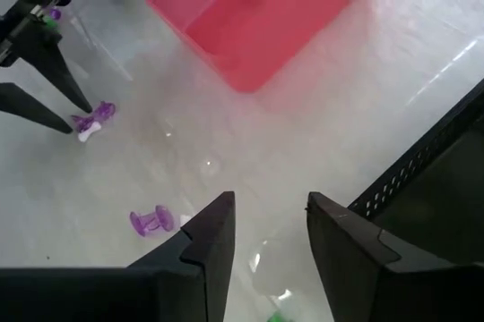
[request] How far does the arm still need to advance before the fingertips are even with the pink bin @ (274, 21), in centimeters? Answer in a sentence.
[reply] The pink bin is 11.7 cm ahead.
[request] Where is the pink bin vertically relative to where my hand is pointing, in the wrist camera image, in centimeters? Answer in a sentence.
[reply] Nudge it 7.4 cm up.
